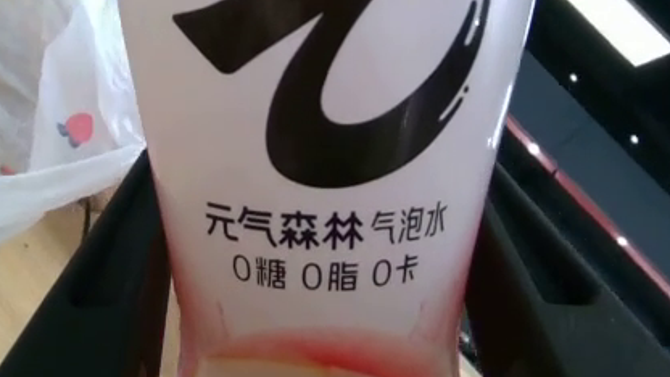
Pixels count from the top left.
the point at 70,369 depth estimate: 6.5 centimetres
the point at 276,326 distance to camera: 8.6 centimetres
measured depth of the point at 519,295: 8.5 centimetres
